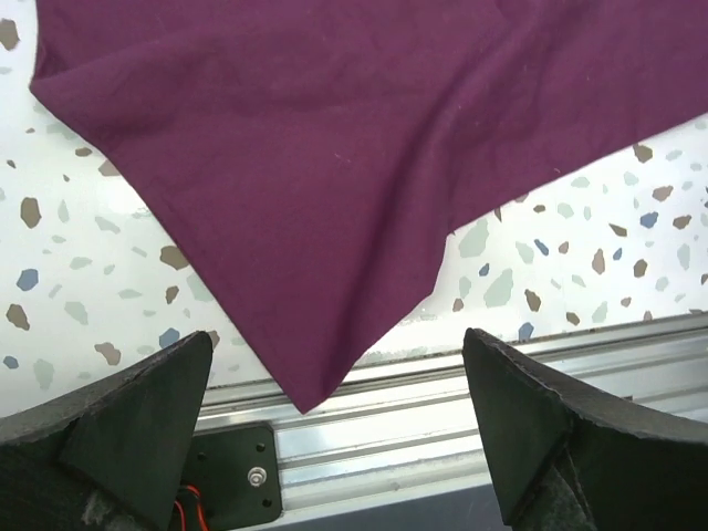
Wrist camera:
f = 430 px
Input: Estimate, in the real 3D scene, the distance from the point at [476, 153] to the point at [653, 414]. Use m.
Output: 0.281
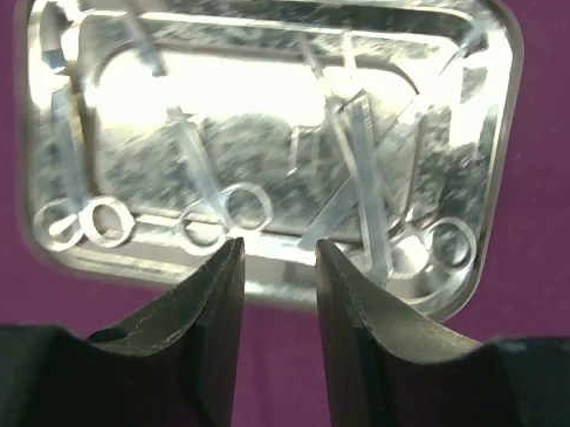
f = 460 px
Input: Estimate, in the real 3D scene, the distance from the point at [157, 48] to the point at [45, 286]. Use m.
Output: 0.156
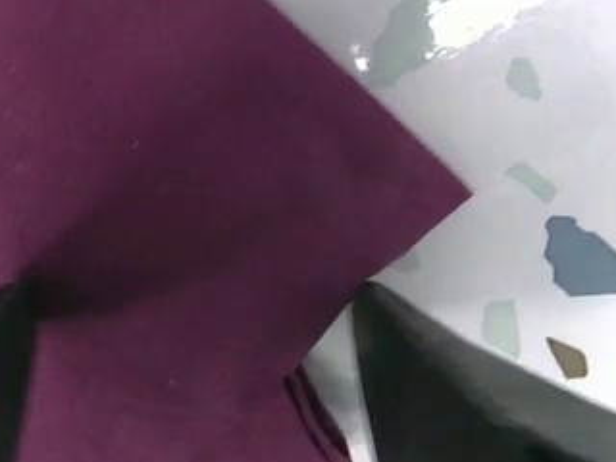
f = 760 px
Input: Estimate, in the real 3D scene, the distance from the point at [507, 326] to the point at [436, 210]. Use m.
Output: 0.031
